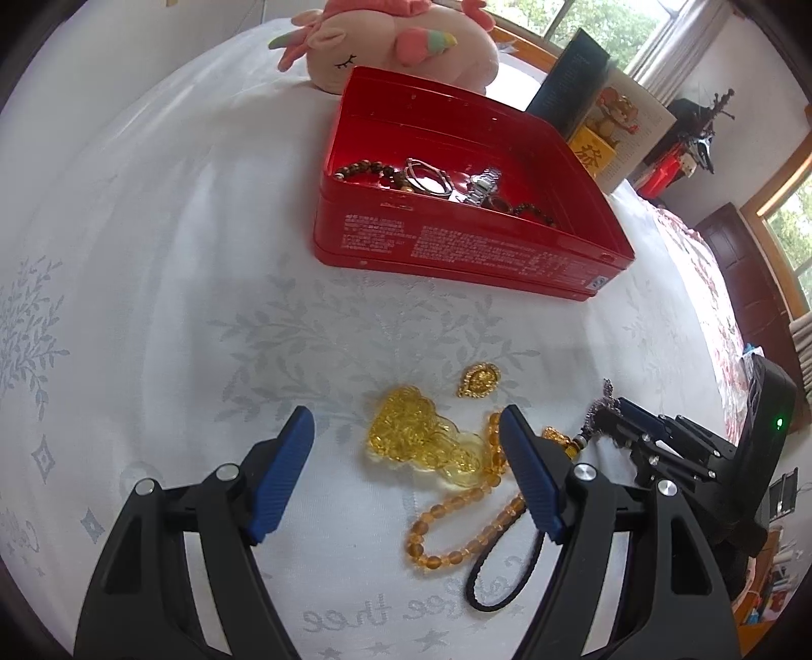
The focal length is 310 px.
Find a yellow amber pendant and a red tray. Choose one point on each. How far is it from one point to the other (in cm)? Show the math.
Yellow amber pendant: pixel (480, 379), depth ≈ 18.7 cm
Red tray: pixel (393, 118), depth ≈ 29.5 cm
Gap across the image ≈ 28.1 cm
Depth gap = 29.5 - 18.7 = 10.8 cm
Total distance = √(gap across the image² + depth gap²) = √(28.1² + 10.8²) = 30.1 cm
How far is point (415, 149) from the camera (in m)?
0.29
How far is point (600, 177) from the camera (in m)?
0.41
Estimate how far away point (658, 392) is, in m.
0.24
